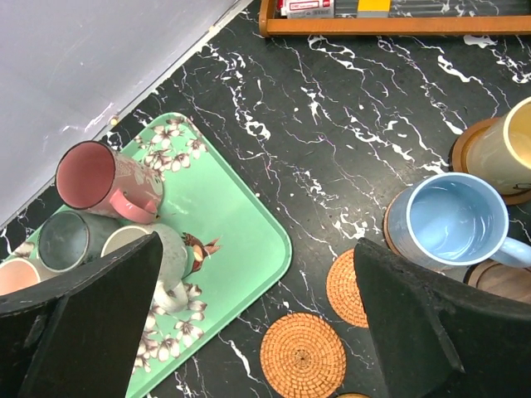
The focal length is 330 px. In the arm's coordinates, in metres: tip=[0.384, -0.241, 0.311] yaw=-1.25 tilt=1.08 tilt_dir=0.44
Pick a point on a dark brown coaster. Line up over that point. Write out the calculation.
Dark brown coaster: pixel (463, 143)
Going straight down, the gripper lands at: (304, 259)
Offset right in the image: about 0.200 m
Offset up in the image: about 0.141 m
Image right, in the arm's axes = (cos(yaw), sin(yaw)) = (cos(-1.25), sin(-1.25)) = (0.315, -0.949)
Image up, in the arm's axes = (-sin(yaw), cos(yaw)) = (0.949, 0.315)
Move = offset right * image right + offset up * image up = 0.200 * (0.315, -0.949) + 0.141 * (0.949, 0.315) = (0.197, -0.145) m
Target = tip + move = (0.384, -0.241) + (0.197, -0.145) = (0.581, -0.386) m
Distance to move = sqrt(0.197^2 + (-0.145)^2) = 0.245 m
Lined up before moving (within 0.02 m)? 0.245 >= 0.02, so no
